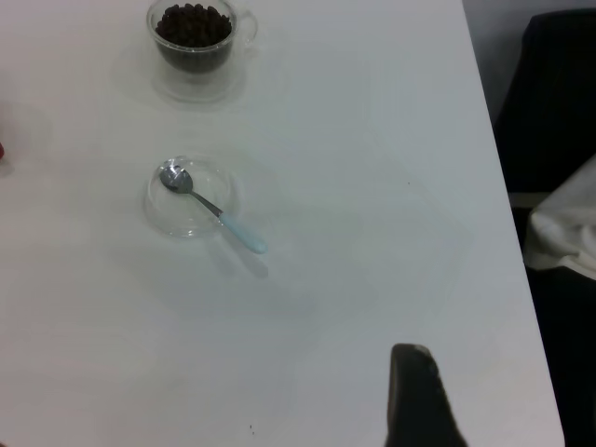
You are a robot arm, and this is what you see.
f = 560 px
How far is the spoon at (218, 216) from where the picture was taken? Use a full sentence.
From where the picture was taken, the spoon at (218, 216) is about 526 millimetres away.

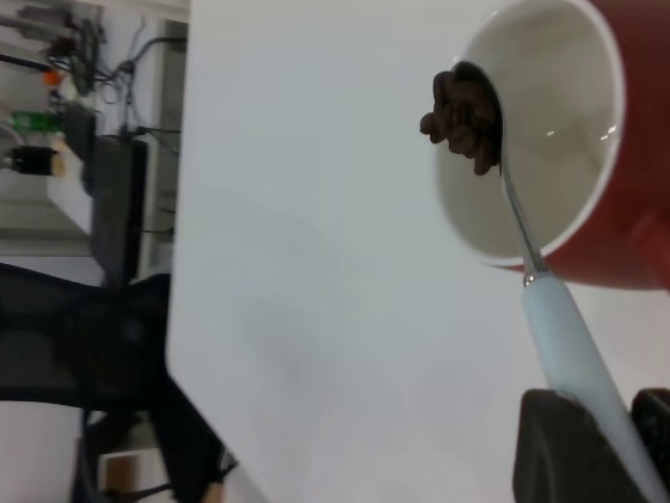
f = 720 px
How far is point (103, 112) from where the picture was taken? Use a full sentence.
From where the picture was taken, point (103, 112) is about 1566 millimetres away.

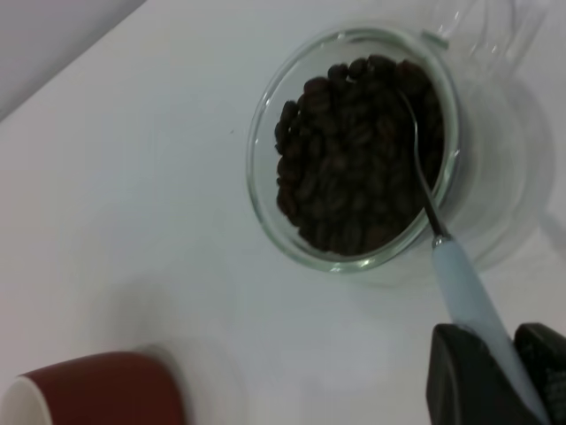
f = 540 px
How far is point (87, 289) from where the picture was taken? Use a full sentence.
From where the picture was taken, point (87, 289) is about 433 millimetres away.

